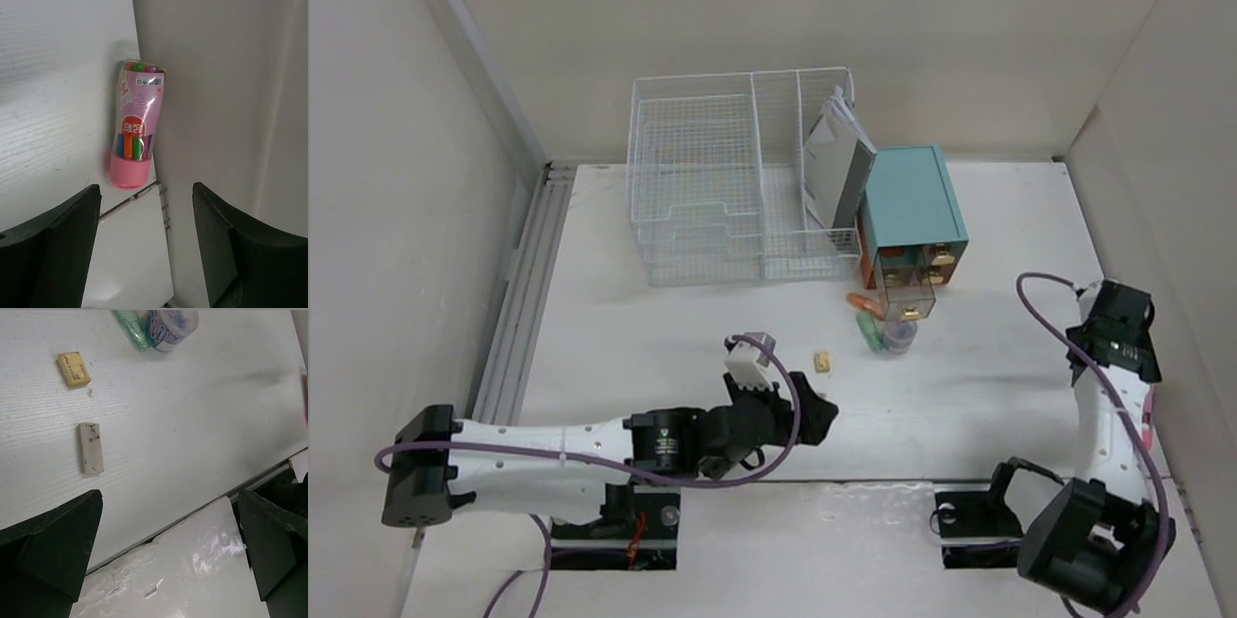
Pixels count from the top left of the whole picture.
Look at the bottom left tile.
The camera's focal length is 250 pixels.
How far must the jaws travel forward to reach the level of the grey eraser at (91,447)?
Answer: Roughly 0.103 m
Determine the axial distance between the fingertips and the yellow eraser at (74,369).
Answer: Roughly 0.165 m
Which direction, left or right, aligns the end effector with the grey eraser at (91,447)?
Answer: Left
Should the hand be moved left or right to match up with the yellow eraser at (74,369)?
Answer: Left
